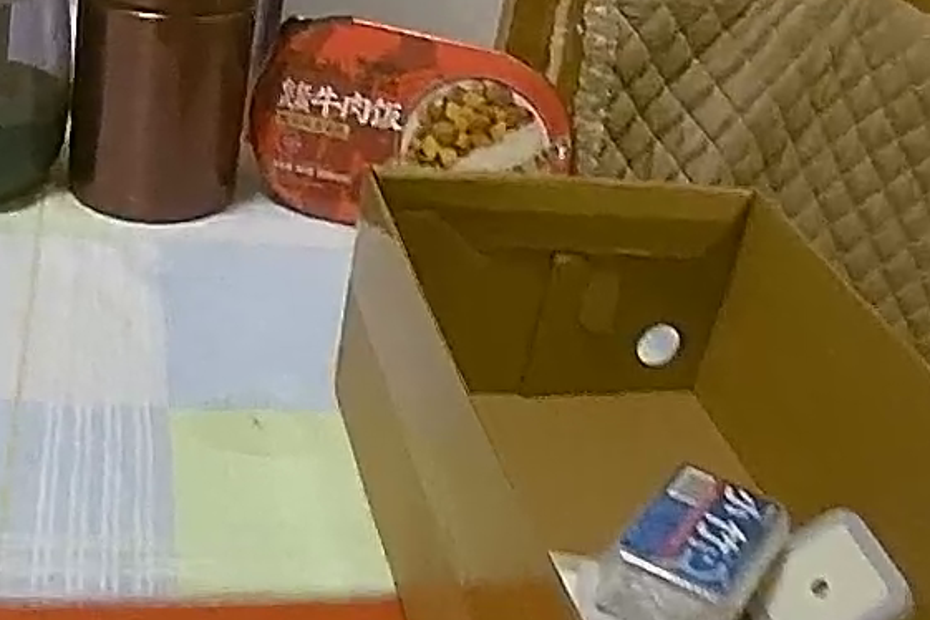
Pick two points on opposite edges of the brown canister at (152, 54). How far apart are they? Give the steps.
Physical span ≈ 10.8 cm
Opposite edges: (77, 48), (251, 63)
Span in the image = √((251 - 77)² + (63 - 48)²) = 175 px
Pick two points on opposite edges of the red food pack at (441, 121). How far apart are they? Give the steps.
Physical span ≈ 20.4 cm
Opposite edges: (251, 121), (567, 121)
Span in the image = 567 - 251 = 316 px
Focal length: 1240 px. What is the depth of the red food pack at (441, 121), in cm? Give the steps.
Depth = focal length × physical span / span in the image = 1240 × 20.4 / 316 = 80.1 cm
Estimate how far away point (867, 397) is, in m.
0.55
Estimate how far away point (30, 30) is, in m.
0.70
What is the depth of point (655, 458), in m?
0.65
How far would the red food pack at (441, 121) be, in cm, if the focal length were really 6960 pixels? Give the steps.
Depth = focal length × physical span / span in the image = 6960 × 20.4 / 316 = 449.3 cm
